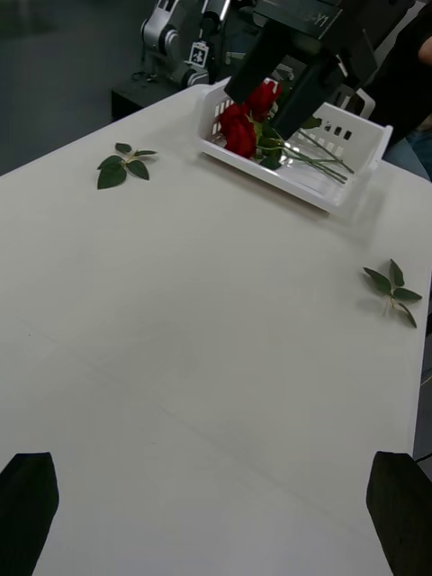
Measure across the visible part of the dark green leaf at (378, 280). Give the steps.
True size ≈ 6.1 cm
Edge pixels: (365, 267), (391, 293)
Apparent size = √((391 - 365)² + (293 - 267)²) = 37 px
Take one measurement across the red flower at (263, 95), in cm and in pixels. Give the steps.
True size ≈ 7.5 cm
Edge pixels: (253, 114), (272, 82)
Apparent size = √((272 - 253)² + (114 - 82)²) = 37 px
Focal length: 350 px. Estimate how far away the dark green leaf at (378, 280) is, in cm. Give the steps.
Depth = focal length · true size / apparent size = 350 · 6.1 / 37 = 57.7 cm
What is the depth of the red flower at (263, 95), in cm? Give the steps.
Depth = focal length · true size / apparent size = 350 · 7.5 / 37 = 70.9 cm
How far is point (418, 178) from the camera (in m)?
0.91
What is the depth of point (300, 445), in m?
0.40
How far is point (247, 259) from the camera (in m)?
0.58
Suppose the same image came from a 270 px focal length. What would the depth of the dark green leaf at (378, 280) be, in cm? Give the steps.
Depth = focal length · true size / apparent size = 270 · 6.1 / 37 = 44.5 cm
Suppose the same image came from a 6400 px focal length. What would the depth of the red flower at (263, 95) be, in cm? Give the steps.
Depth = focal length · true size / apparent size = 6400 · 7.5 / 37 = 1297.3 cm
